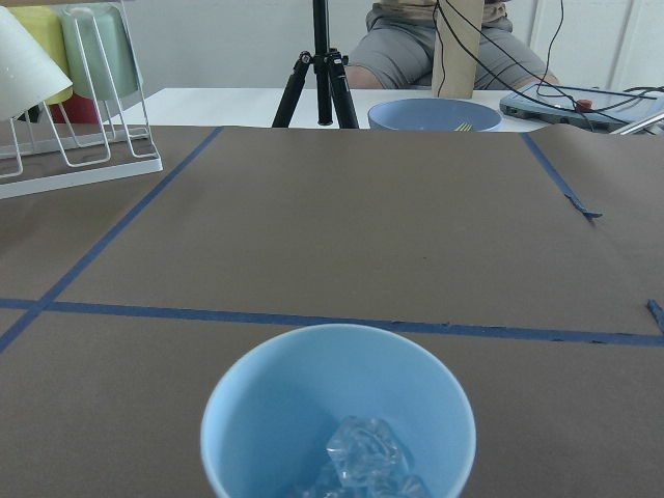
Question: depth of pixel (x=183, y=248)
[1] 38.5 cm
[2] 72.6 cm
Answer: 1

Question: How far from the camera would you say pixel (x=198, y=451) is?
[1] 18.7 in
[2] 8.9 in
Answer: 2

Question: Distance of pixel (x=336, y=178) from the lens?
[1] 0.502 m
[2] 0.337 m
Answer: 1

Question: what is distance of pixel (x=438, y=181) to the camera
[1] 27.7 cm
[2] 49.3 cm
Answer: 2

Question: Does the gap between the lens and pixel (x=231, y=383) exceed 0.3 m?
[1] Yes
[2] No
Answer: 2

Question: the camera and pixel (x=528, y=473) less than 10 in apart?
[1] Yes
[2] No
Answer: 1

